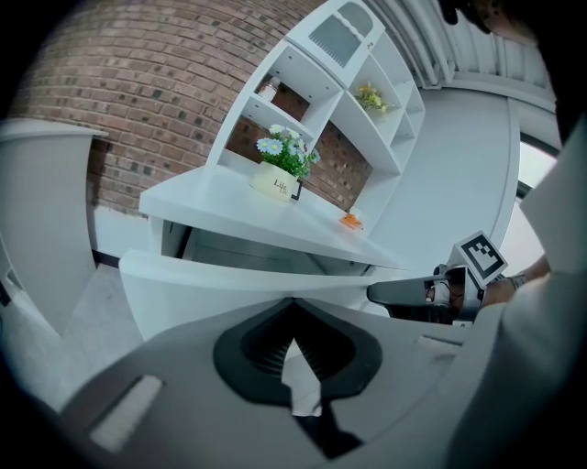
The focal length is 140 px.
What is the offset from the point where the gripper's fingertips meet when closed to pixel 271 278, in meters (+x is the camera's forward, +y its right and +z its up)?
(0.002, -0.027, 0.014)

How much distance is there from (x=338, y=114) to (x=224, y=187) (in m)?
0.72

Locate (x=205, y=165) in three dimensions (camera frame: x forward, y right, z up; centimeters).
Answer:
(34.2, -25.5, 19.5)

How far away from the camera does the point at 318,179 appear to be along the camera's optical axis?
0.91m

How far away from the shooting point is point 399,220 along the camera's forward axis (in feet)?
2.76

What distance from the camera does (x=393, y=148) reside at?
820 millimetres

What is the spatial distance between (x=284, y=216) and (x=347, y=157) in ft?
3.17

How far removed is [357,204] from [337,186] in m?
0.22

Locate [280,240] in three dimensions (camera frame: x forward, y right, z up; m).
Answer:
(0.138, -0.014, -0.008)

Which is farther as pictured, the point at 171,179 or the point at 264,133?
the point at 264,133

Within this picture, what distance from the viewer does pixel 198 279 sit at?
0.283 ft

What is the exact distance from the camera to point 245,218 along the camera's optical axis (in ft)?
0.42

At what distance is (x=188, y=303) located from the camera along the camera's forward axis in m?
0.08

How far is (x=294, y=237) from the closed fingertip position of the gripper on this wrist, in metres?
0.06

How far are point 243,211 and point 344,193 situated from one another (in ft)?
3.56

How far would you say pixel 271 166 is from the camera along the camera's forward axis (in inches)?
12.93

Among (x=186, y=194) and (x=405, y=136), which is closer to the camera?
(x=186, y=194)

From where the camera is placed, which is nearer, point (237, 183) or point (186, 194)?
point (186, 194)

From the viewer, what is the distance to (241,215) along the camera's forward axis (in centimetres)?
13.0

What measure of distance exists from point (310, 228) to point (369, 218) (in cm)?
87.3

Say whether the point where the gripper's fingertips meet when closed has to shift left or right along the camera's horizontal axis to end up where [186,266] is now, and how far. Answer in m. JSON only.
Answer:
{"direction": "left", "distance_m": 0.088}

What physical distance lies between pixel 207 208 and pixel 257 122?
61.0 cm

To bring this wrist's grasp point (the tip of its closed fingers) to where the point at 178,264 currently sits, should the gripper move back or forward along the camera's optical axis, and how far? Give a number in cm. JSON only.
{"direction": "back", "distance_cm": 2.6}

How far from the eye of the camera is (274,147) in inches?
11.09

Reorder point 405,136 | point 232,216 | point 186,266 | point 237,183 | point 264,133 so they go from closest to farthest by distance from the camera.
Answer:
point 186,266
point 232,216
point 237,183
point 264,133
point 405,136

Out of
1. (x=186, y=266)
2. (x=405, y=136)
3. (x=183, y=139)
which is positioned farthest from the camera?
(x=405, y=136)

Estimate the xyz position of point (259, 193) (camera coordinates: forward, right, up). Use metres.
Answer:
(0.303, -0.078, 0.087)
